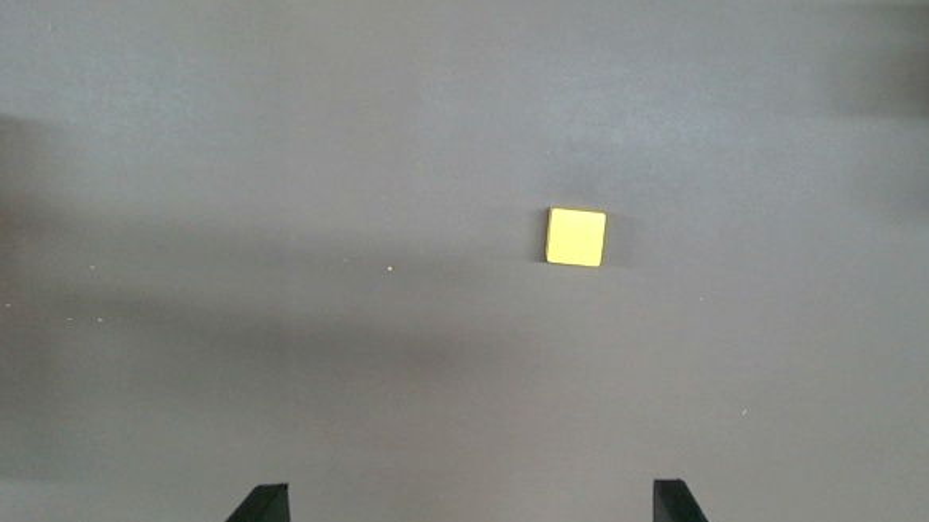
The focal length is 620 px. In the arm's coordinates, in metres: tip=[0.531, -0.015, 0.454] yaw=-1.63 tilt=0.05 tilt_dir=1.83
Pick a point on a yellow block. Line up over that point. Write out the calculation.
Yellow block: at (575, 229)
Spot straight below the gripper: (521, 266)
Gap right in the picture ≈ 0.051 m
Gap up in the picture ≈ 0.040 m
Picture right, in the arm's axes = (cos(yaw), sin(yaw)) = (cos(-1.63), sin(-1.63)) = (-0.059, -0.998)
Picture up, in the arm's axes = (-sin(yaw), cos(yaw)) = (0.998, -0.059)
Move = gap right × picture right + gap up × picture up = 0.051 × (-0.059, -0.998) + 0.040 × (0.998, -0.059) = (0.037, -0.053) m
Goal = tip + move = (0.531, -0.015) + (0.037, -0.053) = (0.568, -0.068) m
Length of the move = √(0.037² + (-0.053)²) = 0.065 m
Lined up to begin with (within 0.02 m)? 0.065 ≥ 0.02, so no
